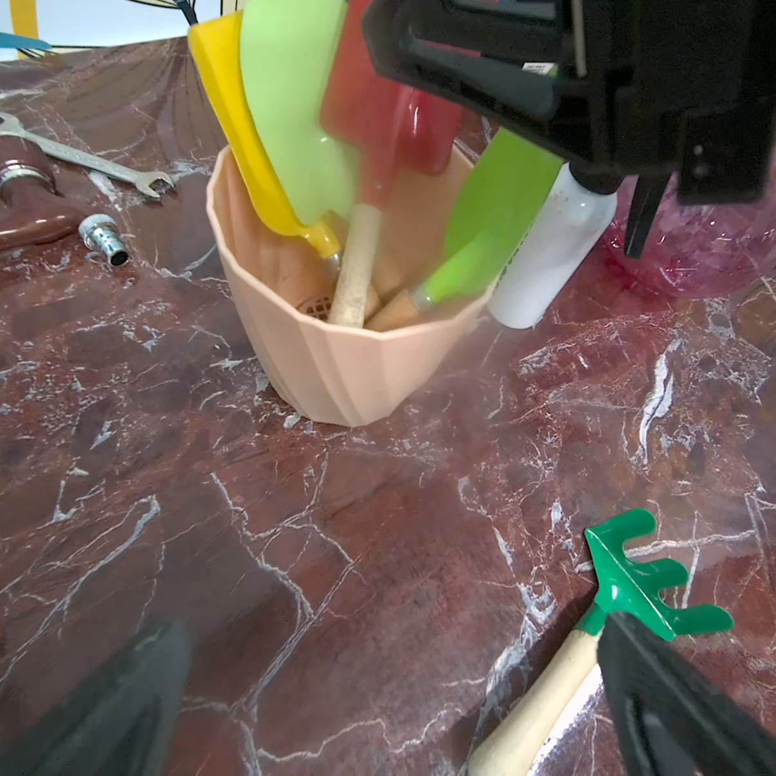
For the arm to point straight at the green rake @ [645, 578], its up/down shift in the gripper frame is 12 cm down.
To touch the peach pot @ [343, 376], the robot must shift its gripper 2 cm to the left, 0 cm up and 12 cm forward.
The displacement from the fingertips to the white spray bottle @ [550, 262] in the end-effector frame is 11 cm to the right, 3 cm up and 23 cm forward.
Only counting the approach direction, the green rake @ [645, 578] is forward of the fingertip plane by 12 cm.
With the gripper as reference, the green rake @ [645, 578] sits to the right.
